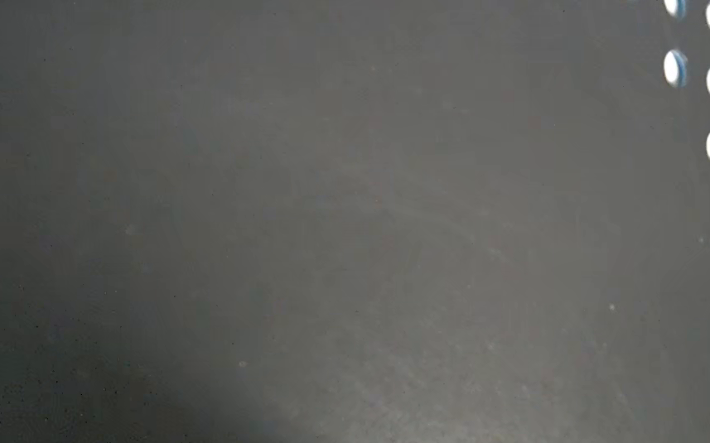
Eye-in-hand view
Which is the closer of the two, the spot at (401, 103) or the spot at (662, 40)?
The spot at (401, 103) is closest.

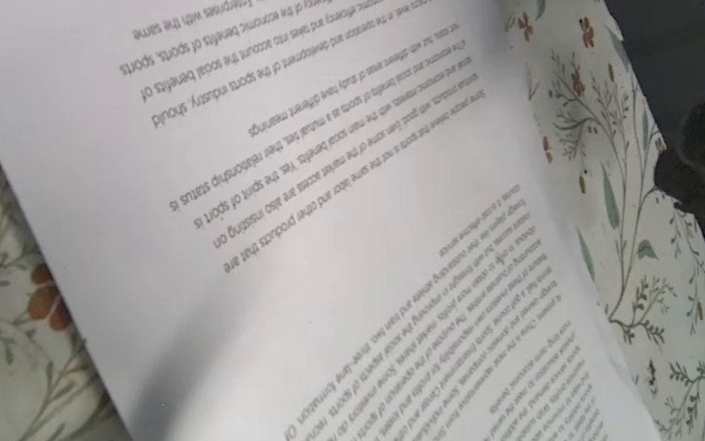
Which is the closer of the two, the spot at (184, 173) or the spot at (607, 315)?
The spot at (184, 173) is closest.

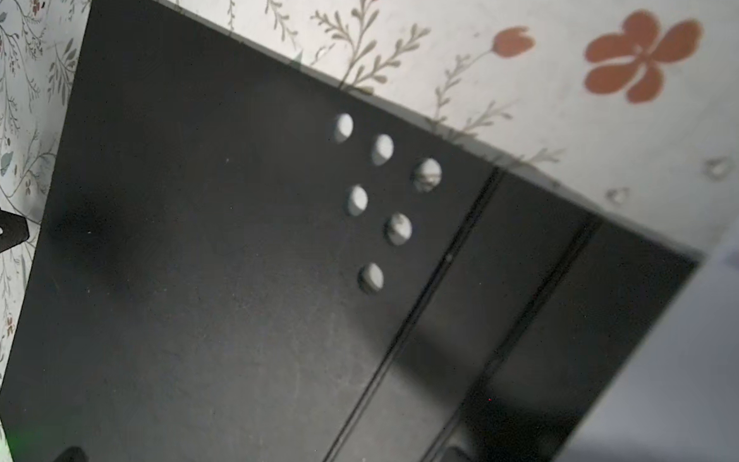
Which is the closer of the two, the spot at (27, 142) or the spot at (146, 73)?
The spot at (146, 73) is closest.

